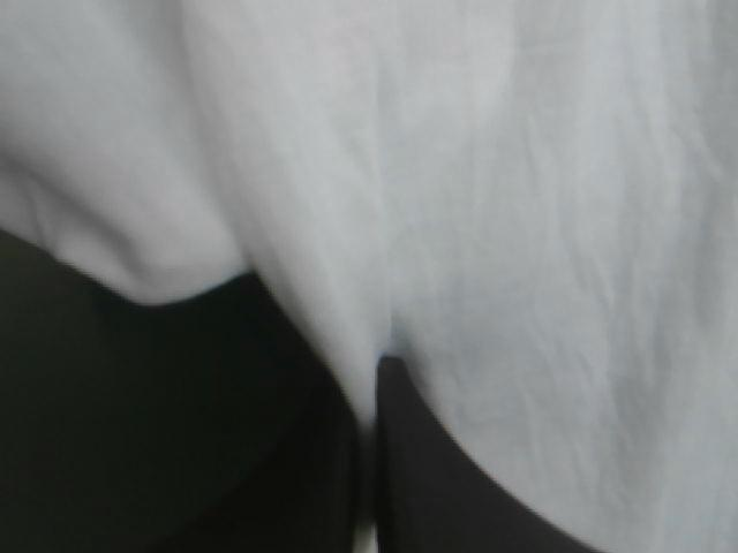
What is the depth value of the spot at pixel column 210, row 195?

approx. 0.104 m

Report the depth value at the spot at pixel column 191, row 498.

approx. 0.127 m

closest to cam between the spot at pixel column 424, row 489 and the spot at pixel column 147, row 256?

the spot at pixel column 424, row 489

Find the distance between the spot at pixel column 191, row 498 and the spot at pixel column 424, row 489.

approx. 0.076 m

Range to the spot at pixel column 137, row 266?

approx. 0.104 m

